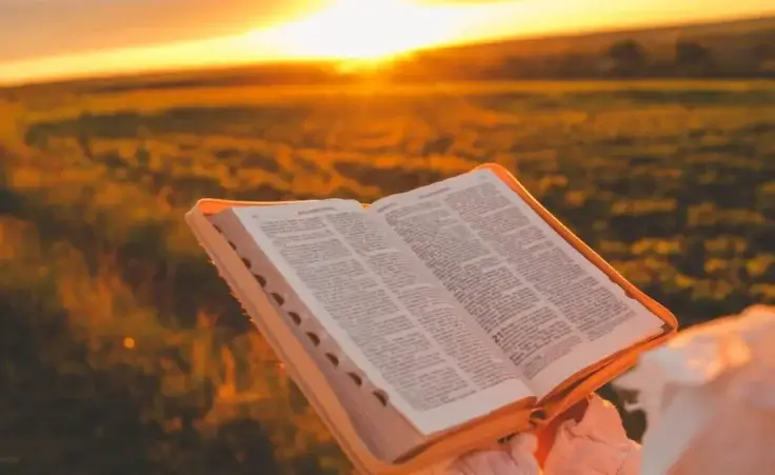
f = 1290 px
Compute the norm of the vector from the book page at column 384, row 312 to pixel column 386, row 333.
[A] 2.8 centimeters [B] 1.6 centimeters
[B]
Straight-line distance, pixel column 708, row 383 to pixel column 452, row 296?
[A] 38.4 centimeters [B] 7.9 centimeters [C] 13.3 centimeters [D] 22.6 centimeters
[D]
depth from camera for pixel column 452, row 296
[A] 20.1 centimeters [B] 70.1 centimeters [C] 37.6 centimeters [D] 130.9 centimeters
[B]
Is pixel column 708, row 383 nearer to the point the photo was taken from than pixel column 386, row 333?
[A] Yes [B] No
[A]
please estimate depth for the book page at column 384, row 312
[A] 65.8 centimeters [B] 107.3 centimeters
[A]
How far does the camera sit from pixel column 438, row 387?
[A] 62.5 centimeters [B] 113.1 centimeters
[A]
